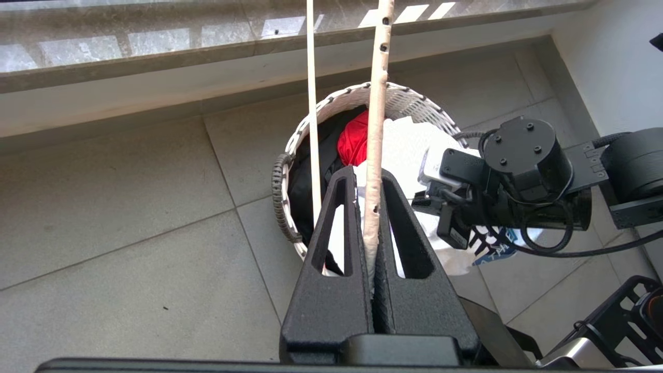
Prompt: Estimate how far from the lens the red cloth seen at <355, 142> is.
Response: approximately 57.2 centimetres

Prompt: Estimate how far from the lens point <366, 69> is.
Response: approximately 93.0 centimetres

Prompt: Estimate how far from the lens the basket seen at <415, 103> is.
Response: approximately 63.1 centimetres

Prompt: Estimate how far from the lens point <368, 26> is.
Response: approximately 68.9 centimetres

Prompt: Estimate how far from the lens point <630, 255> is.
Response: approximately 131.0 centimetres

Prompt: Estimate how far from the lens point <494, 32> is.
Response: approximately 103.9 centimetres

